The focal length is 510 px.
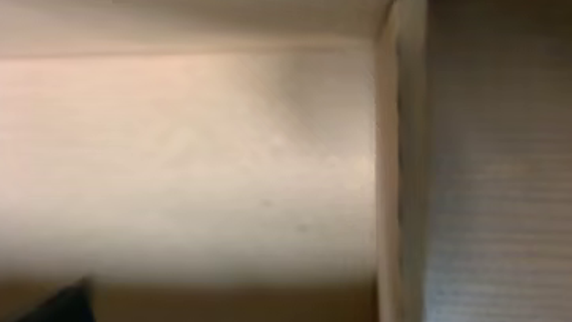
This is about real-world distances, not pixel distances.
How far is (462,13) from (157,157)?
0.422 ft

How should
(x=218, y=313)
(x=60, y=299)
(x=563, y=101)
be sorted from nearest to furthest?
1. (x=60, y=299)
2. (x=563, y=101)
3. (x=218, y=313)

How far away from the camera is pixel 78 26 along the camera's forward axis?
0.150 metres

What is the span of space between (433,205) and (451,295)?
0.036m

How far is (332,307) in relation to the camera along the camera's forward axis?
202 millimetres

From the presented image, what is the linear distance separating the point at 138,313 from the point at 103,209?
0.145 feet

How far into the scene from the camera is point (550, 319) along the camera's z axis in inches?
7.53

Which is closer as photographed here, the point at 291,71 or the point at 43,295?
the point at 291,71

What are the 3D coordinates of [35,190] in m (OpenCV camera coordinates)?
(-0.099, 0.011, 0.214)

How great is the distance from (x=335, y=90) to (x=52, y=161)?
115 millimetres

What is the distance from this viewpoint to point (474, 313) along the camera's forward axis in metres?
0.195

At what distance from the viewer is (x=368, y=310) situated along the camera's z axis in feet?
0.657

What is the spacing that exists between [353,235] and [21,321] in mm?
133

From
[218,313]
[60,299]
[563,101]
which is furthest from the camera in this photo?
[218,313]

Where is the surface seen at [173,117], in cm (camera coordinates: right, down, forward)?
(-4.3, -1.7, 20.2)

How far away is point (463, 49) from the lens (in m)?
0.184

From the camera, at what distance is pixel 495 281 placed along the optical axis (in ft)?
0.632

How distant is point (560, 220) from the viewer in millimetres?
186

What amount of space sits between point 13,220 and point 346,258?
0.135 metres

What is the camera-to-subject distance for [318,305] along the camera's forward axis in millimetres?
203

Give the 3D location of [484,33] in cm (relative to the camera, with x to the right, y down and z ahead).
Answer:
(7.4, -4.7, 18.2)

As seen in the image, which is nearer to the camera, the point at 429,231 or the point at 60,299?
the point at 60,299

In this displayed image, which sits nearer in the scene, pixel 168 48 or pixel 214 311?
pixel 168 48
